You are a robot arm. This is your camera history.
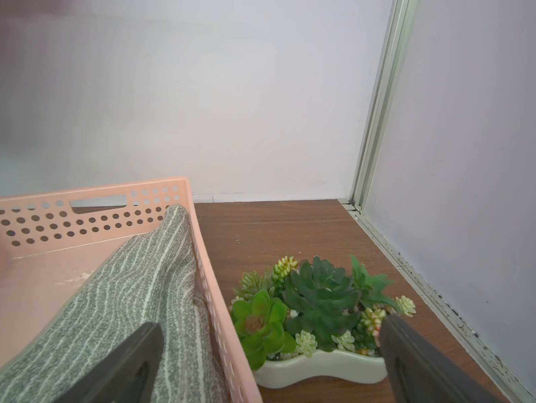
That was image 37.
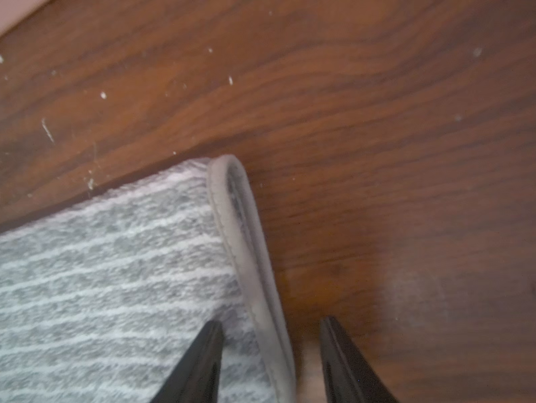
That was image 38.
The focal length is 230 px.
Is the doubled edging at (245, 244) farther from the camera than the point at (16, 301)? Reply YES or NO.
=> NO
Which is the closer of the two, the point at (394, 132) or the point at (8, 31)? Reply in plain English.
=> The point at (394, 132), I think.
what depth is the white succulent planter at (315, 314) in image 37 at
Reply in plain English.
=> Looks like 18.4 centimeters.
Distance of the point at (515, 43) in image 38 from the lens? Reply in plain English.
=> It's 7.8 centimeters away.
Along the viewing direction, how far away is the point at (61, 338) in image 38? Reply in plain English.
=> Its depth is about 11.7 centimeters.
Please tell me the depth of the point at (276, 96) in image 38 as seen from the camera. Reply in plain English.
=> 9.6 centimeters.
